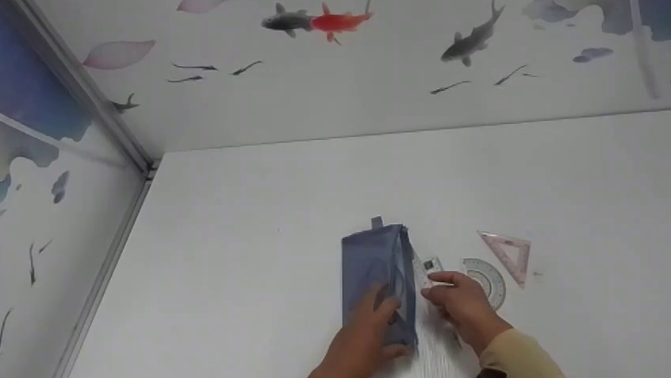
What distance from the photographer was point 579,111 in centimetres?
79.9

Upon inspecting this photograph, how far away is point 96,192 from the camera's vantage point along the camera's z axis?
877 millimetres

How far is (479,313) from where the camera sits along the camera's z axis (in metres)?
0.499

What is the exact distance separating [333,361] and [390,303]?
100 millimetres

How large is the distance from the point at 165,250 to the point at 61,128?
299 millimetres

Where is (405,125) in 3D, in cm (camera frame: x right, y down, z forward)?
(14.4, -12.8, 84.5)

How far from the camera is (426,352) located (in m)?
0.596

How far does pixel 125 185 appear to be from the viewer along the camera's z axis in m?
0.973

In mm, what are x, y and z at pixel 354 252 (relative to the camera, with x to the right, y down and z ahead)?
(34, 108, 719)

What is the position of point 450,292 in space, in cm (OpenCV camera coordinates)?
(15.4, 13.6, 54.8)

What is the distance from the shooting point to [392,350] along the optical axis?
1.795ft

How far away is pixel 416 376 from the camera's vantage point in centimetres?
58.2

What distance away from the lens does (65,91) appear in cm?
80.8

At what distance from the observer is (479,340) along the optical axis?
1.607 feet
